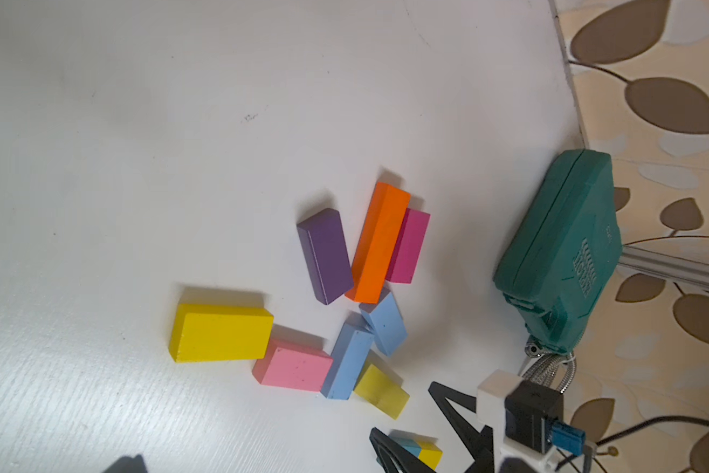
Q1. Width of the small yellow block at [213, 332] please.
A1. I'd say 0.032 m.

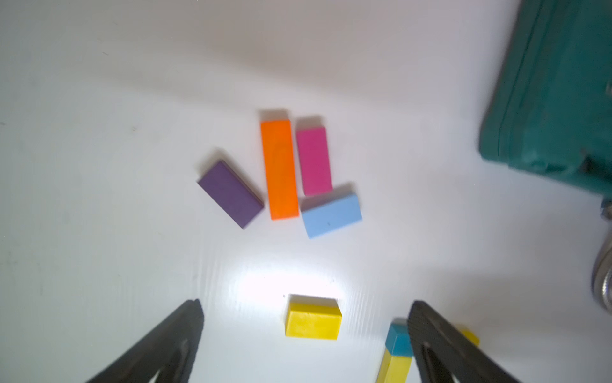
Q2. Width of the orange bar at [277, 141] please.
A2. I'd say 0.027 m.

